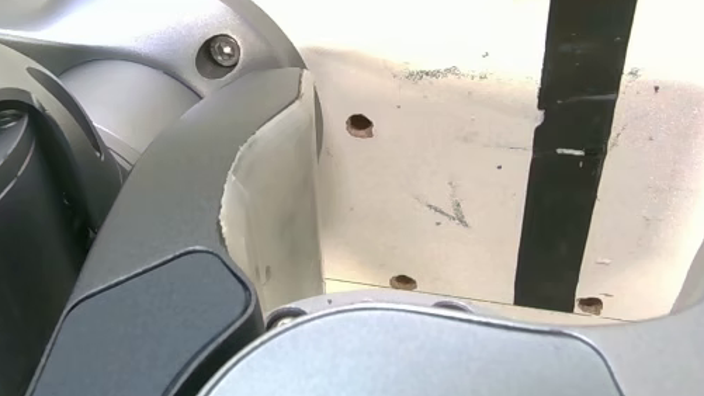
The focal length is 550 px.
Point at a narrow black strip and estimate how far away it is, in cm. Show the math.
Pixel: (592, 69)
Edges: (543, 63), (620, 79)
Span in pixels = √((620 − 543)² + (79 − 63)²) = 79 px
Physical span ≈ 2.0 cm
Distance from the camera = focal length × physical span ÷ span in pixels = 550 × 2.0 ÷ 79 = 13.9 cm
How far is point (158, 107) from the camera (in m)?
0.144
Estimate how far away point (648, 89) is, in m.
0.145
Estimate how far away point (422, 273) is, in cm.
20.2
